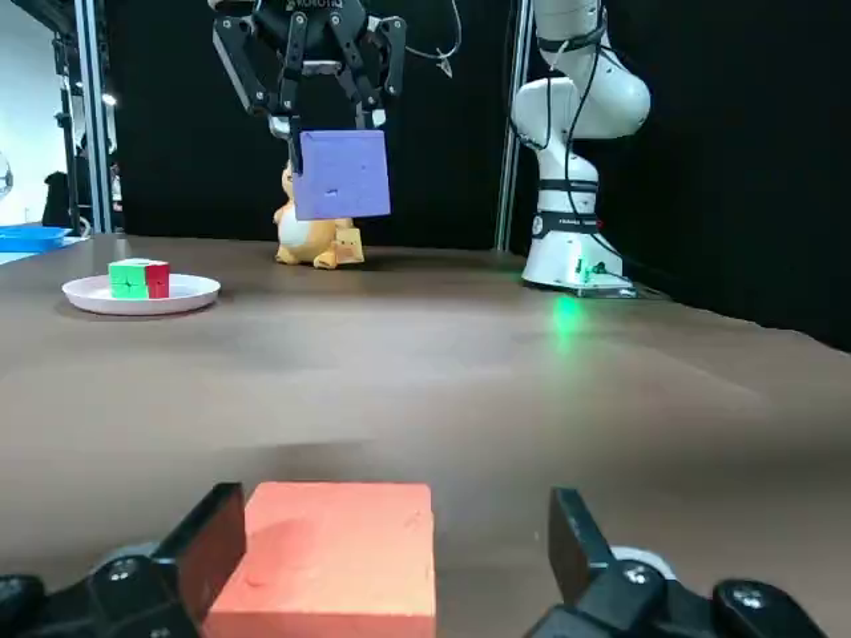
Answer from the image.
Imagine walking toward the camera from a point far beyond both objects along its line of sight. Which would you reach first, the orange block at (x=338, y=564) or the purple block at (x=343, y=182)?
A: the orange block
B: the purple block
-> B
Viewing this photo on a small screen that starts at the top and scrolls down, which of the purple block at (x=343, y=182) or the orange block at (x=338, y=564) comes into view first?
A: the orange block
B: the purple block
-> B
Going to the purple block at (x=343, y=182) and then back again, does the gripper move rightward first, in the camera's view?
A: yes
B: no
-> B
Turn the image a quarter turn counterclockwise. Which of the orange block at (x=338, y=564) or the purple block at (x=343, y=182) would then be further right?
A: the orange block
B: the purple block
-> A
